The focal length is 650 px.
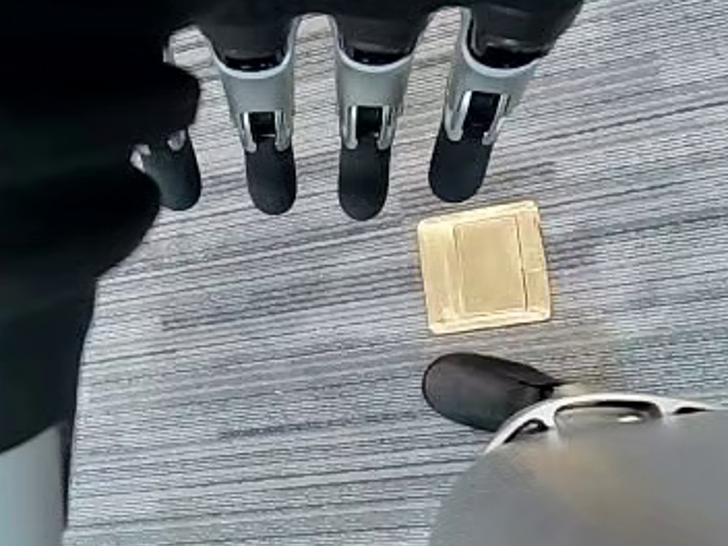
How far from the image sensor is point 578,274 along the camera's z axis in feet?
1.907

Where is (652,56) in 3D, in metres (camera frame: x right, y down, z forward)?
(0.240, -0.178, 0.602)

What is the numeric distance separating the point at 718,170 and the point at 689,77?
82mm

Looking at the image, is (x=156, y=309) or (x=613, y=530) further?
(x=156, y=309)

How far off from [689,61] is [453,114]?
521 mm

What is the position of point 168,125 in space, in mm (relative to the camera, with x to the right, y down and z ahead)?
(-19, -14, 65)

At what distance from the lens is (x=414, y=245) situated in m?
0.598

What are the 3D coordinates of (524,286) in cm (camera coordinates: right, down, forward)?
(13.6, 1.3, 57.6)

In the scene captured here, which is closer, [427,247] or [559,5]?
[559,5]

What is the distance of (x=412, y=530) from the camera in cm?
55.9

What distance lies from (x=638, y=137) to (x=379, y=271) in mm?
242

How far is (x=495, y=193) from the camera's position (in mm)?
598

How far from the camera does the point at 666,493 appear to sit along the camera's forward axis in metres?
0.147

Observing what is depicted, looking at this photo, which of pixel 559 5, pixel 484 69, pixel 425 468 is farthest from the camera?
pixel 425 468

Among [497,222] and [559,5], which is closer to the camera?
[559,5]

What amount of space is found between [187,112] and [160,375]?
59.1 centimetres

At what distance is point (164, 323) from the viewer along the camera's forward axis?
2.051 ft

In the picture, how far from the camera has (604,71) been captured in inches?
23.81

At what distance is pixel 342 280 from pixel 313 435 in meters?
0.145

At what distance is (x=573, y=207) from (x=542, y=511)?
0.462 metres

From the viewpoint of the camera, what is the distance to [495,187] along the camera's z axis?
59.9cm

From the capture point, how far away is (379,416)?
57.8 cm

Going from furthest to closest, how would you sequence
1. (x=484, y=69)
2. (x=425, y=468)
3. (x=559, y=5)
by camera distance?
(x=425, y=468)
(x=484, y=69)
(x=559, y=5)
